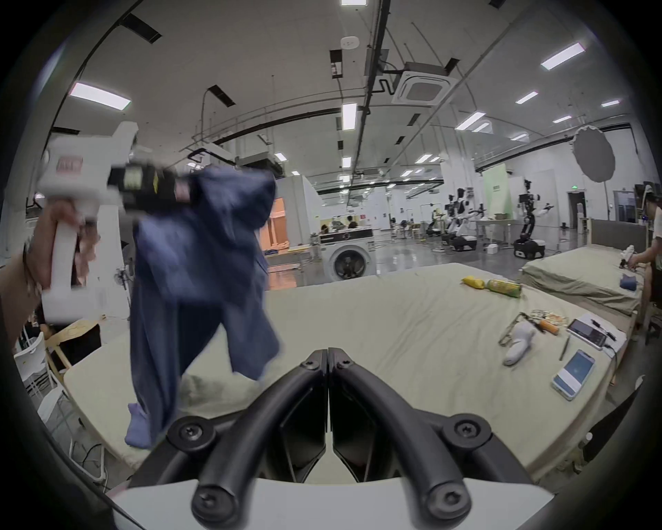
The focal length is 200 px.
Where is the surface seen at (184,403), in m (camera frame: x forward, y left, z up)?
(0.294, 0.344, -0.322)

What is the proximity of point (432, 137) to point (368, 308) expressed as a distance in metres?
8.812

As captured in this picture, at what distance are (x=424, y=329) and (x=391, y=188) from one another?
323.01 inches

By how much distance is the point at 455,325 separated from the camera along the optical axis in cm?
49.0

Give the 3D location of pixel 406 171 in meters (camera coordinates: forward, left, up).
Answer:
(7.603, -3.296, 4.141)

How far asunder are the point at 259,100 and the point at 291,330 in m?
6.697

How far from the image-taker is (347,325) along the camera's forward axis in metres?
0.632

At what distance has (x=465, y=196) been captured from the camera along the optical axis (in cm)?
393.9

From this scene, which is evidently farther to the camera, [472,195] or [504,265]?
[472,195]

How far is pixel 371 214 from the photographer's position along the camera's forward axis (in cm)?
762.2

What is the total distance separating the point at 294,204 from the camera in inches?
265.25

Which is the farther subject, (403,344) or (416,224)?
(416,224)

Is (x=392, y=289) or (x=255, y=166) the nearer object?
(x=392, y=289)

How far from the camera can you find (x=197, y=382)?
1.238 feet

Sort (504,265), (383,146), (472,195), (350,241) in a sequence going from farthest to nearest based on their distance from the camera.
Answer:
(383,146), (472,195), (504,265), (350,241)

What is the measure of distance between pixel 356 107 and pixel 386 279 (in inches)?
158.45

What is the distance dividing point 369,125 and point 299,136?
9.656ft

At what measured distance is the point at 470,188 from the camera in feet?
17.922

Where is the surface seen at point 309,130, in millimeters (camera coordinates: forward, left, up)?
(6711, 877, 5475)

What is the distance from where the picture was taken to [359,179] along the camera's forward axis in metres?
7.986

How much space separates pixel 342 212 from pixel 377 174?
2.338 metres

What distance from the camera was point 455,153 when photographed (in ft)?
17.681

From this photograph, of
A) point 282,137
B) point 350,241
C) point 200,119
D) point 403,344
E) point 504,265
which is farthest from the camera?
point 282,137
